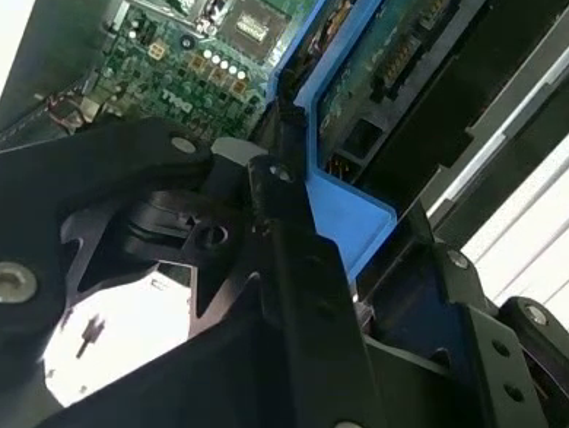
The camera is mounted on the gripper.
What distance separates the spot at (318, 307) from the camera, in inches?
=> 3.1in
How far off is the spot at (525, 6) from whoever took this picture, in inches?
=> 4.3in
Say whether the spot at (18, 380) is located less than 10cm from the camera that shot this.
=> yep
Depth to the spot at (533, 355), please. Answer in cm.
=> 11.0cm
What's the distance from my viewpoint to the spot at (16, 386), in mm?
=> 68mm
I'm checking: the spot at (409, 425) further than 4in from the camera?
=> nope
